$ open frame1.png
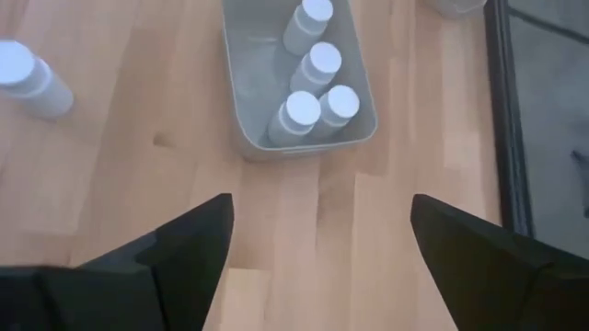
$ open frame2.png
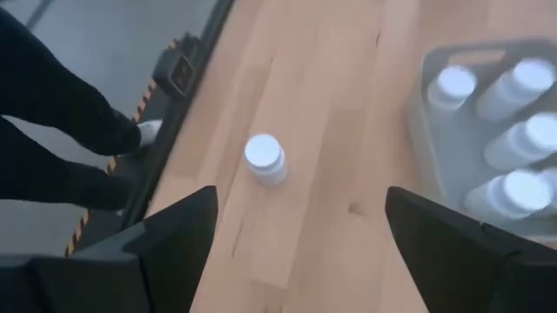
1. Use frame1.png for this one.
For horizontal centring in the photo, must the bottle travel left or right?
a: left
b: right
b
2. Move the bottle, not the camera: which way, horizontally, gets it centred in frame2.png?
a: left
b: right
a
